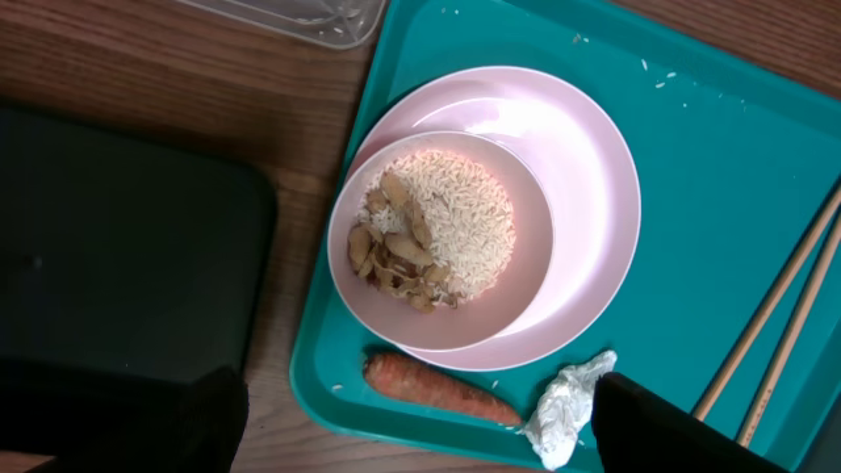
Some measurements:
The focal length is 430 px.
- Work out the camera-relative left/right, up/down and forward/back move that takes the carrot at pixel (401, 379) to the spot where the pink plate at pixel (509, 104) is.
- Right by 6.5 cm, up by 16.7 cm, back by 1.2 cm
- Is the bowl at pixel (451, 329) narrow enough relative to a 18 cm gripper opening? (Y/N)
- Y
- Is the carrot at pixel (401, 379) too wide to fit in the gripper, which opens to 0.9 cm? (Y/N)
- Y
